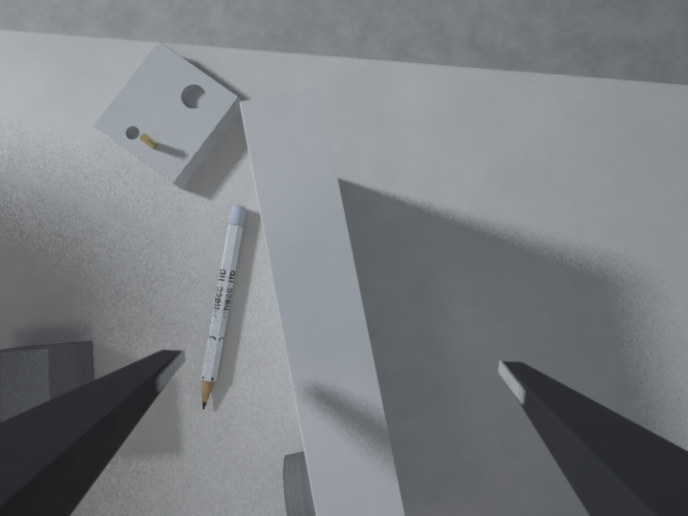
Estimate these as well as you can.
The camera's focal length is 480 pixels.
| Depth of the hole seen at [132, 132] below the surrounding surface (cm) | 0.5 |
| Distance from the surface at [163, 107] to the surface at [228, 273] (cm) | 11.5 |
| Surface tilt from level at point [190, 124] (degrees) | 0 |
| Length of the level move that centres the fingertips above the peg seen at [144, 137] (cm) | 16.8 |
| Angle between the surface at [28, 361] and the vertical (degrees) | 90 |
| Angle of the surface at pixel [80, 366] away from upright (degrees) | 0 |
